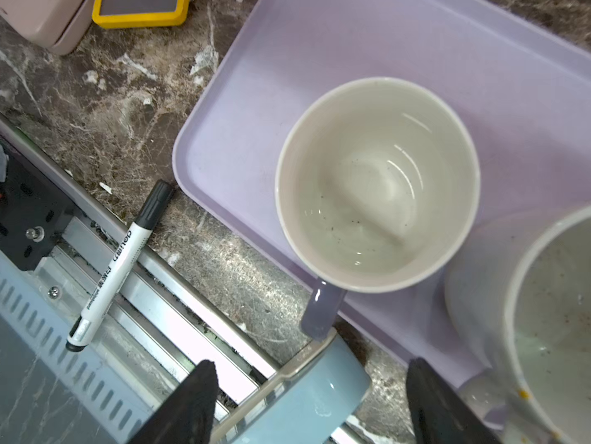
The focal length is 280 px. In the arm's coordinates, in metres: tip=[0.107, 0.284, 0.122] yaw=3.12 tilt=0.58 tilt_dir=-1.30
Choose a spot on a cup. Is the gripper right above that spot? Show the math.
Cup: pixel (380, 178)
Spot straight below the gripper: (322, 334)
Error right in the picture ≈ 0.033 m
Error up in the picture ≈ 0.085 m
Picture right, in the arm's axes = (cos(yaw), sin(yaw)) = (cos(3.12), sin(3.12)) = (-1.000, 0.022)
Picture up, in the arm's axes = (-sin(yaw), cos(yaw)) = (-0.022, -1.000)
Move = error right × picture right + error up × picture up = 0.033 × (-1.000, 0.022) + 0.085 × (-0.022, -1.000) = (-0.035, -0.084) m
New position = tip + move = (0.107, 0.284) + (-0.035, -0.084) = (0.072, 0.200) m
Length of the move = √((-0.035)² + (-0.084)²) = 0.091 m
Lined up (within 0.02 m)? 0.091 ≥ 0.02, so no
